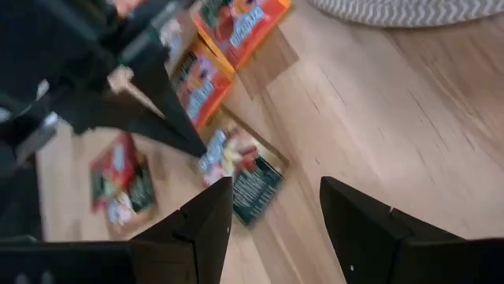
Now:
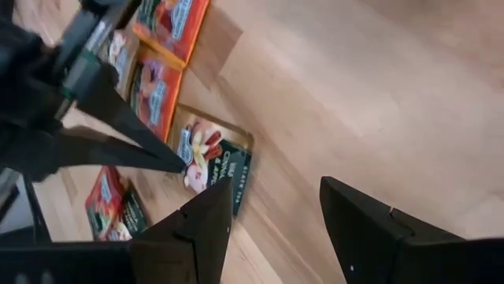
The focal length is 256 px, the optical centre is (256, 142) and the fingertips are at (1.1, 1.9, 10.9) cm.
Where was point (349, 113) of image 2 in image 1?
[376, 159]
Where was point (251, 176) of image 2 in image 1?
[274, 197]
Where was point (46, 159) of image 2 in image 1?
[90, 117]
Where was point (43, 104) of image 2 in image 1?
[103, 70]
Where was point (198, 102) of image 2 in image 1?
[239, 109]
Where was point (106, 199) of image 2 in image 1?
[115, 166]
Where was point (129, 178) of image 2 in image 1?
[145, 154]
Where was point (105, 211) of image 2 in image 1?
[111, 177]
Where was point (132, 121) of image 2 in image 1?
[173, 103]
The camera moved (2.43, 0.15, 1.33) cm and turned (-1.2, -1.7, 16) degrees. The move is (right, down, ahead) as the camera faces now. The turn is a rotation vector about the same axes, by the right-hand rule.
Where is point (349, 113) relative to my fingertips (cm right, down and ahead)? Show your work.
Match in image 1: (376, 159)
Lens distortion: small
With the camera's turn undone = (376, 159) rotated by (1.2, 1.7, -16) degrees = (385, 119)
Parallax in x = 385 - 349 = 36 px
Pixels from centre = 385 - 256 = 129 px
Depth = (focal length * move right - pixels from centre * move ahead) / parallax = (256 * 2.43 - 129 * 1.33) / 36 = (622.08 - 171.57) / 36 = 450.51 / 36 = 12.5 cm
Right of the camera = (x - centre x) * depth / focal length = (349 - 256) * 12.5 / 256 = 4.5 cm
Down from the camera = (y - centre y) * depth / focal length = (113 - 142) * 12.5 / 256 = -1.4 cm
From the fingertips = (right, down, depth) - fingertips = (4.5, -1.4, 12.5) - (1.1, 1.9, 10.9) = (3.4, -3.3, 1.6) cm
Would closing now pinch that exact spot? no
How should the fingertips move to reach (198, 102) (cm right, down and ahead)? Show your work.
Match in image 1: (239, 109)
Lens distortion: small
With the camera's turn undone = (239, 109) rotated by (1.2, 1.7, -16) degrees = (237, 109)
Parallax in x = 237 - 198 = 39 px
Pixels from centre = 237 - 256 = -19 px
Depth = (focal length * move right - pixels from centre * move ahead) / parallax = (256 * 2.43 - (-19) * 1.33) / 39 = (622.08 - (-25.27)) / 39 = 647.35 / 39 = 16.6 cm
Right of the camera = (x - centre x) * depth / focal length = (198 - 256) * 16.6 / 256 = -3.8 cm
Down from the camera = (y - centre y) * depth / focal length = (102 - 142) * 16.6 / 256 = -2.6 cm
From the fingertips = (right, down, depth) - fingertips = (-3.8, -2.6, 16.6) - (1.1, 1.9, 10.9) = (-4.9, -4.5, 5.7) cm
Would closing now pinch that exact spot? no
